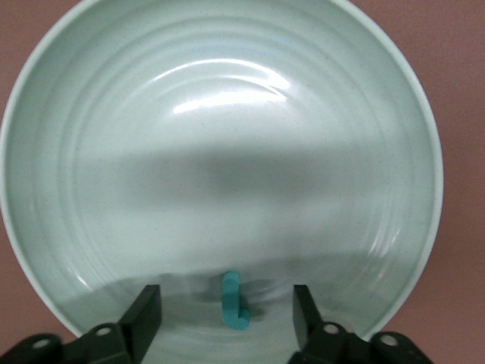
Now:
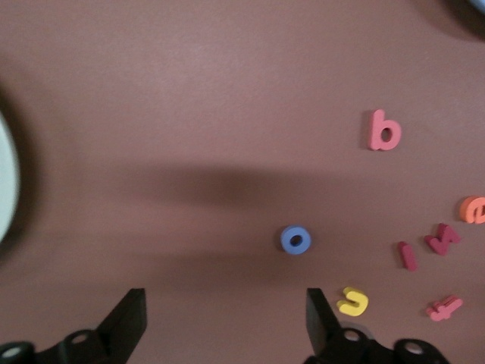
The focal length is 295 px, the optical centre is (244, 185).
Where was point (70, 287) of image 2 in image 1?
[453, 321]
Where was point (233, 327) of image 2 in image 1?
out of view
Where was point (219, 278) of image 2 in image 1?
out of view
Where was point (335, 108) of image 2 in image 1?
out of view
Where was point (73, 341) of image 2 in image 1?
on the gripper
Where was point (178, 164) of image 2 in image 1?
out of view
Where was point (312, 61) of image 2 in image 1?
out of view
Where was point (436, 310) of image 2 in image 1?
out of view
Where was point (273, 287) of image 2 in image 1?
out of view
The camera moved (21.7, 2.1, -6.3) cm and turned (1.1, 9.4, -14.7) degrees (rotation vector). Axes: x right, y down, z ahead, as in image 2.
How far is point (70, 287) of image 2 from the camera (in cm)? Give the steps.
In image 1: (453, 321)
Lens distortion: small
Without the rotation = (453, 321) rotated by (-1.1, -9.4, 14.7) degrees = (352, 355)
Disparity in x = 352 - 70 = 282 px
Pixels from centre = 352 - 244 = 108 px
Depth = (focal length · move right - pixels from centre · move ahead) / disparity = (295 · 21.7 - 108 · (-6.3)) / 282 = (6401.5 - (-680.4)) / 282 = 7081.9 / 282 = 25.1 cm
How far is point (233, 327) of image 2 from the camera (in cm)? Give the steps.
In image 1: out of view, so can't triangulate
Depth ≈ 27.1 cm
